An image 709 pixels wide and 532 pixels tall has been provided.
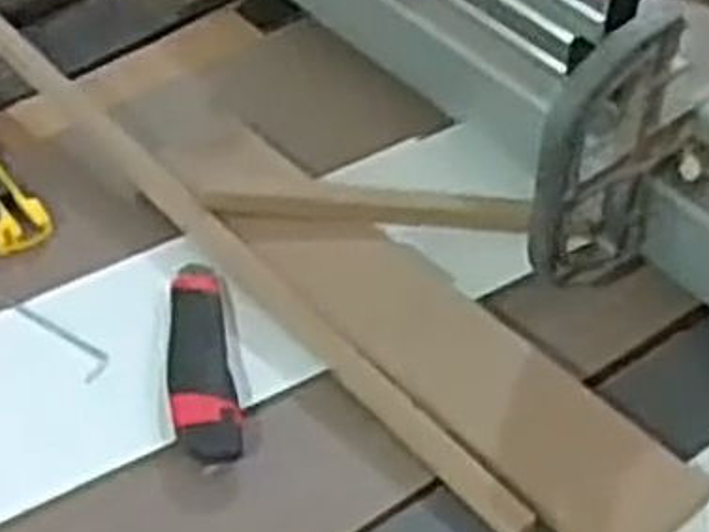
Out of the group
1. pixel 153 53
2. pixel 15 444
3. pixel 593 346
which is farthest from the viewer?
pixel 153 53

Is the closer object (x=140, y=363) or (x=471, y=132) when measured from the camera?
(x=140, y=363)

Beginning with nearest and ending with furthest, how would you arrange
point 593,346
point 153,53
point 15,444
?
point 15,444 → point 593,346 → point 153,53

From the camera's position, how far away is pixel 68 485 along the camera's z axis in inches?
31.30

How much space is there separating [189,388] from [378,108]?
0.312 meters

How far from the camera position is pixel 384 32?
0.980 m

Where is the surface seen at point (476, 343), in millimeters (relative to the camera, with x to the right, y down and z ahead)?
(72, 45, 845)

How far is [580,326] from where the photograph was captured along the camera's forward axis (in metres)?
0.889

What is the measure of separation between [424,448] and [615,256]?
0.167 m

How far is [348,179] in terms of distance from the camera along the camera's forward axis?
946mm

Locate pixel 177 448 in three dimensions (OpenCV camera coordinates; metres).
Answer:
(-0.101, 0.104, 0.808)

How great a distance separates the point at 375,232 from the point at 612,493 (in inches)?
9.33

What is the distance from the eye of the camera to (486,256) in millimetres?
895

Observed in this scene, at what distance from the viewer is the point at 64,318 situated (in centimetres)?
87.0

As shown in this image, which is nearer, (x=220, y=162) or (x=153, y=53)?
(x=220, y=162)

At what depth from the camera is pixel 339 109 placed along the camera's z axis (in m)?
1.050

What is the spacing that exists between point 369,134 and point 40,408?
0.342m

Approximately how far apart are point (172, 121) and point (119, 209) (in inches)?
4.08

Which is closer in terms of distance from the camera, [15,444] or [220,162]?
[15,444]

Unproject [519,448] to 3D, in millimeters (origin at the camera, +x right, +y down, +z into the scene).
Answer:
(91, 100, 796)

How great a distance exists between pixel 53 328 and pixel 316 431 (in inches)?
7.01

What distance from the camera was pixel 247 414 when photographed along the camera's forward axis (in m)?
0.830

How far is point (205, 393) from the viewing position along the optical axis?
0.823 m
